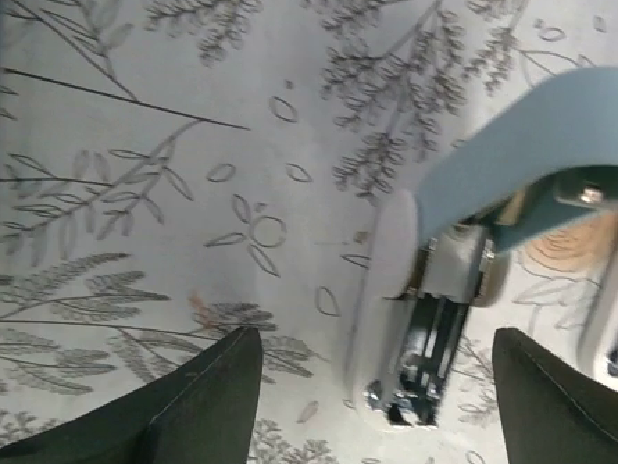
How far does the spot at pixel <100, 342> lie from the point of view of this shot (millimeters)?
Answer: 149 millimeters.
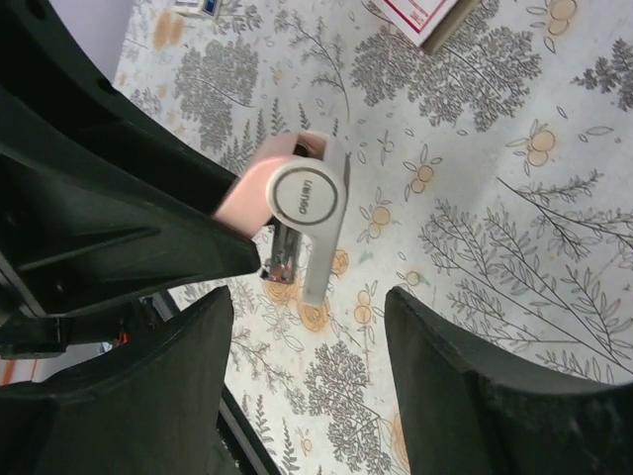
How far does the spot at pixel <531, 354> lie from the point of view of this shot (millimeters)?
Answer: 194 millimeters.
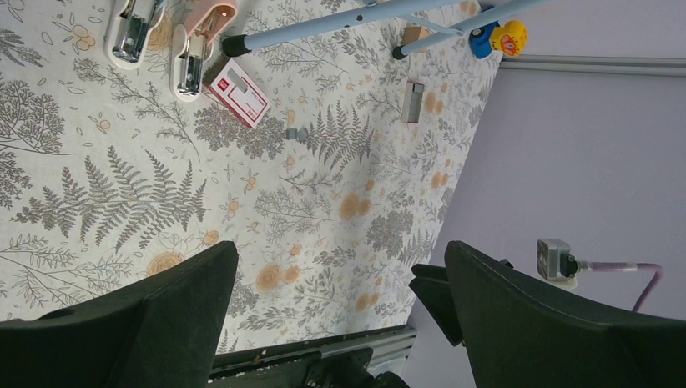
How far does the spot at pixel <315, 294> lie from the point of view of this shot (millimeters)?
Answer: 582 millimeters.
